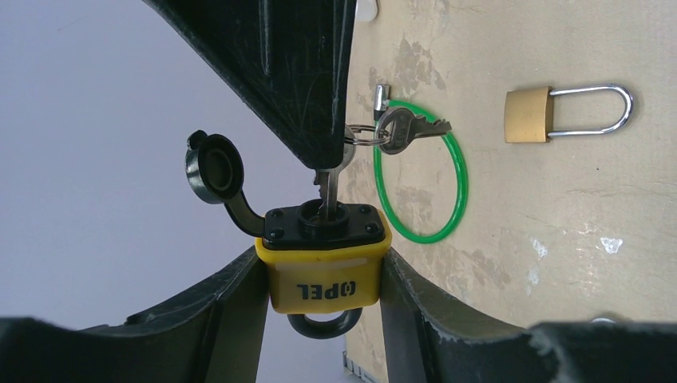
Looking at this photo, is the surface at (462,291) or the surface at (168,341) farther from where the picture was taken?
=> The surface at (462,291).
Looking at this photo, is the surface at (501,309) or the surface at (338,295) farther from where the picture was taken?
=> The surface at (501,309).
Looking at this photo, is the surface at (55,178) or the surface at (457,174) farther from where the picture was taken?
=> The surface at (55,178).
